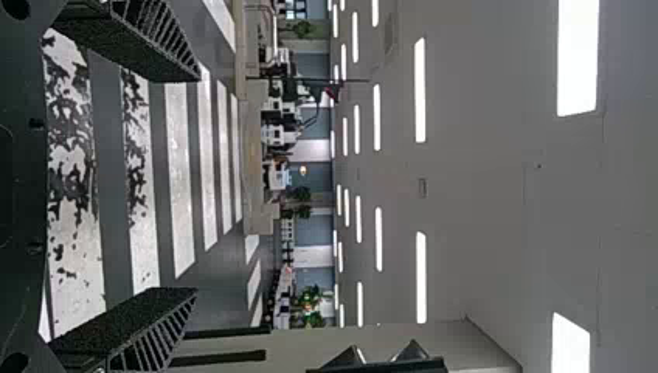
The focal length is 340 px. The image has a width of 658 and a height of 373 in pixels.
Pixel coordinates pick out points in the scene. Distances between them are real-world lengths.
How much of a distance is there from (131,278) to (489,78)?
3096mm

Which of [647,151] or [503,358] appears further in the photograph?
[503,358]

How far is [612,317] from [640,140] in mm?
887

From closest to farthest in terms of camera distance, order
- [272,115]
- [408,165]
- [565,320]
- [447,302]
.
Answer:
[565,320], [447,302], [408,165], [272,115]

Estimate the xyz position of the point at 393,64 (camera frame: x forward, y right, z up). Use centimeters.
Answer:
(553.6, 105.7, 198.5)

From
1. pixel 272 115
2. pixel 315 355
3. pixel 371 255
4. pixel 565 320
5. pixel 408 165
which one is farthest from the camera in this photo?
pixel 272 115

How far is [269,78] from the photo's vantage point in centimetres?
796.3

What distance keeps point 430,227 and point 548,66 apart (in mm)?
2418

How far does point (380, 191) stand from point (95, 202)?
5.40 m

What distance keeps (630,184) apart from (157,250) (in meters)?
3.10

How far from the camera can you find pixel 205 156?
4.20 metres

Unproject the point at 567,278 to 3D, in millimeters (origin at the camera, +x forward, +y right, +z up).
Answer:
(1957, 1397, -553)

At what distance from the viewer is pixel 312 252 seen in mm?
16562

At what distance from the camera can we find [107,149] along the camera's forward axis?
6.811ft

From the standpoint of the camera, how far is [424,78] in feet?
13.66

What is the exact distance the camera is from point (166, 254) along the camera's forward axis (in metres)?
2.92

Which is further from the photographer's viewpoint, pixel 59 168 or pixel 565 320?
pixel 565 320

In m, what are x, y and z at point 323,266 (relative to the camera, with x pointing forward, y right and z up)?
(16.577, -0.278, -4.017)

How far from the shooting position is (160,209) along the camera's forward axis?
2822 mm

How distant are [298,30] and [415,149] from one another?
11744 mm

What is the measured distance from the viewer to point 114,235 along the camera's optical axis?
2.11m

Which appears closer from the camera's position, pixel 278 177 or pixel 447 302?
pixel 447 302

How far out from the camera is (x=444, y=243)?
371.0 centimetres
